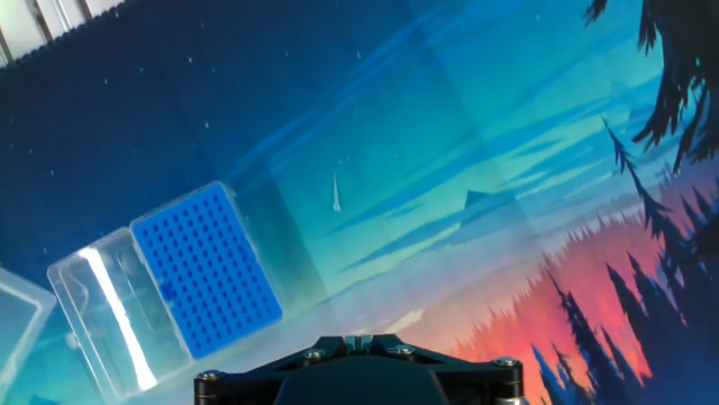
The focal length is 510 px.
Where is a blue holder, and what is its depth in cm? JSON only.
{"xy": [191, 240], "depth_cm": 41.3}
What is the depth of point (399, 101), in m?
0.446
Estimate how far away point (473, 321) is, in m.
0.441
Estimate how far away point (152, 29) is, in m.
0.452
